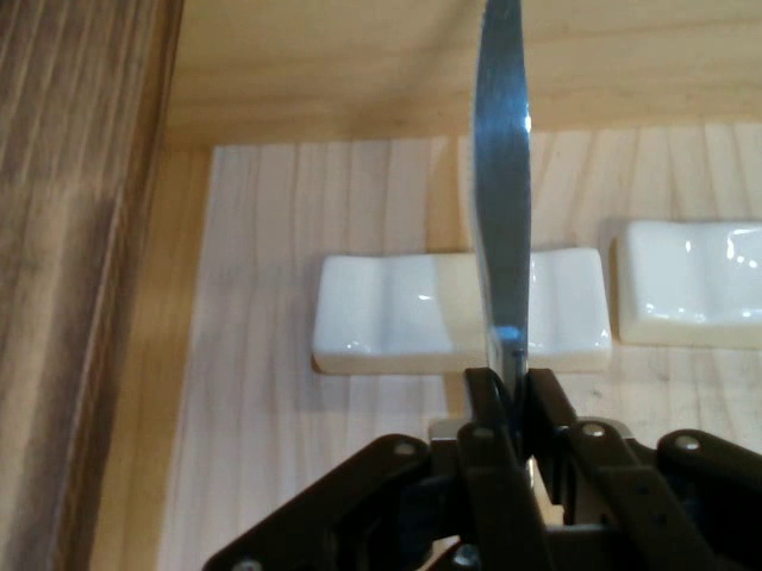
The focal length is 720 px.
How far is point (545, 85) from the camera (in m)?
0.278
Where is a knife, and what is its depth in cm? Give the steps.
Location: (501, 127)
Edge pixels: (473, 201), (530, 201)
Apparent size = 530 - 473 = 57 px
Physical size ~ 1.3 cm
Depth = focal length * physical size / apparent size = 720 * 1.3 / 57 = 16.4 cm
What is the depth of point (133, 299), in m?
0.187
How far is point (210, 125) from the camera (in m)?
0.309
